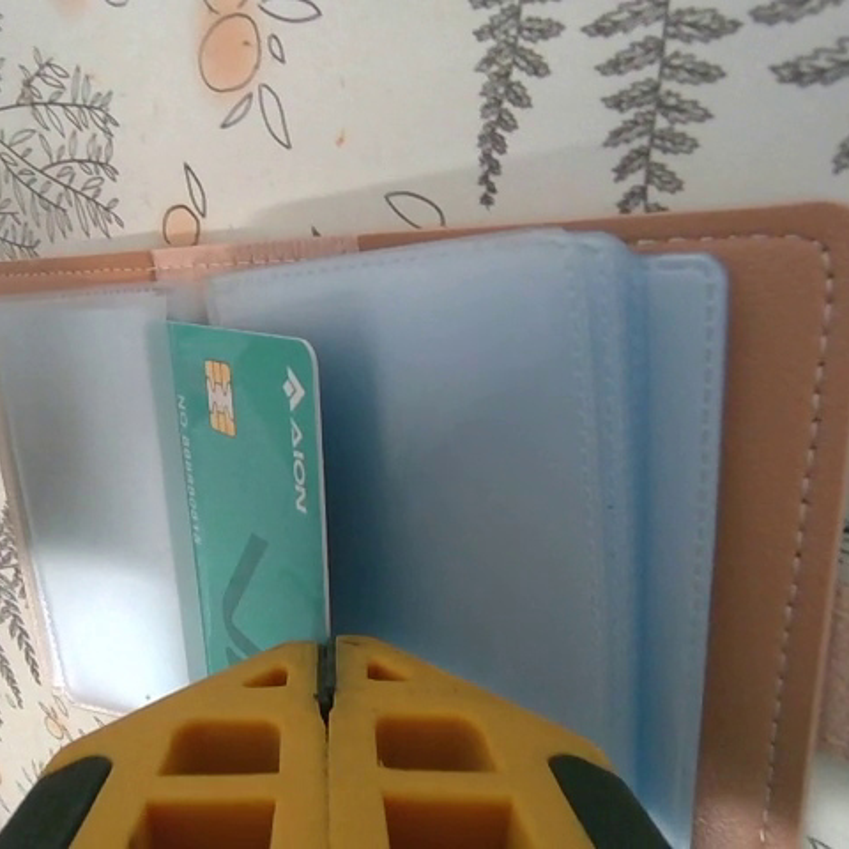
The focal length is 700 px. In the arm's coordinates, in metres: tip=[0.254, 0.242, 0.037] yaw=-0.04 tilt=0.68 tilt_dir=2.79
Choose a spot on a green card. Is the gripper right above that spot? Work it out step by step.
Green card: at (250, 512)
Going straight down, the gripper lands at: (390, 626)
Offset right in the picture ≈ -0.020 m
Offset up in the picture ≈ 0.016 m
Picture right, in the arm's axes = (cos(yaw), sin(yaw)) = (cos(-0.04), sin(-0.04)) = (0.999, -0.040)
Picture up, in the arm's axes = (-sin(yaw), cos(yaw)) = (0.040, 0.999)
Move = offset right · picture right + offset up · picture up = -0.020 · (0.999, -0.040) + 0.016 · (0.040, 0.999) = (-0.019, 0.017) m
New position = tip + move = (0.254, 0.242) + (-0.019, 0.017) = (0.235, 0.259) m
Length of the move = √((-0.019)² + 0.017²) = 0.025 m
Lined up (within 0.02 m)? 0.025 ≥ 0.02, so no
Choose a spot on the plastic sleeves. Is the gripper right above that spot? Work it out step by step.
Plastic sleeves: at (464, 497)
Going straight down, the gripper lands at: (390, 626)
Offset right in the picture ≈ 0.011 m
Offset up in the picture ≈ 0.022 m
Picture right, in the arm's axes = (cos(yaw), sin(yaw)) = (cos(-0.04), sin(-0.04)) = (0.999, -0.040)
Picture up, in the arm's axes = (-sin(yaw), cos(yaw)) = (0.040, 0.999)
Move = offset right · picture right + offset up · picture up = 0.011 · (0.999, -0.040) + 0.022 · (0.040, 0.999) = (0.012, 0.022) m
New position = tip + move = (0.254, 0.242) + (0.012, 0.022) = (0.266, 0.264) m
Length of the move = √(0.012² + 0.022²) = 0.025 m
Lined up (within 0.02 m)? 0.025 ≥ 0.02, so no
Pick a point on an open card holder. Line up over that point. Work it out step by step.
Open card holder: at (773, 531)
Going straight down, the gripper lands at: (390, 626)
Offset right in the picture ≈ 0.046 m
Offset up in the picture ≈ 0.024 m
Picture right, in the arm's axes = (cos(yaw), sin(yaw)) = (cos(-0.04), sin(-0.04)) = (0.999, -0.040)
Picture up, in the arm's axes = (-sin(yaw), cos(yaw)) = (0.040, 0.999)
Move = offset right · picture right + offset up · picture up = 0.046 · (0.999, -0.040) + 0.024 · (0.040, 0.999) = (0.047, 0.022) m
New position = tip + move = (0.254, 0.242) + (0.047, 0.022) = (0.301, 0.264) m
Length of the move = √(0.047² + 0.022²) = 0.052 m
Lined up already (within 0.02 m)? 0.052 ≥ 0.02, so no
